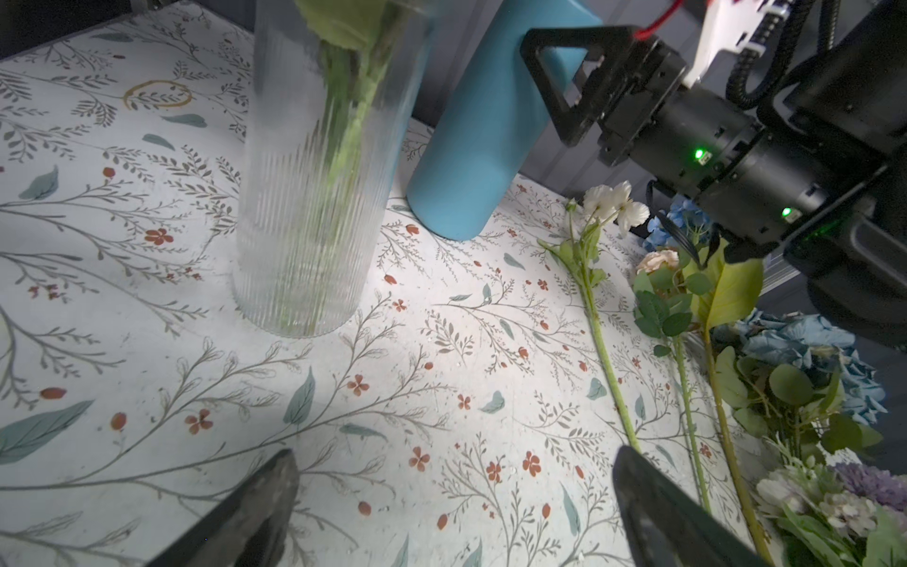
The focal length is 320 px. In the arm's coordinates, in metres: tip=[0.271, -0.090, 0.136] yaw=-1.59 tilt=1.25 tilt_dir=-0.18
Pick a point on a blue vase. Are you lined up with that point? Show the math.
Blue vase: at (496, 116)
Spot straight below the gripper: (353, 530)
Offset right in the picture ≈ 0.034 m
Offset up in the picture ≈ 0.247 m
Picture right, in the arm's axes = (cos(yaw), sin(yaw)) = (cos(-1.59), sin(-1.59)) = (-0.019, -1.000)
Picture up, in the arm's axes = (-sin(yaw), cos(yaw)) = (1.000, -0.019)
Move = offset right × picture right + offset up × picture up = 0.034 × (-0.019, -1.000) + 0.247 × (1.000, -0.019) = (0.246, -0.039) m
New position = tip + move = (0.271, -0.090) + (0.246, -0.039) = (0.517, -0.129) m
Distance to move = √(0.246² + (-0.039)²) = 0.249 m
Lined up (within 0.02 m)? 0.249 ≥ 0.02, so no
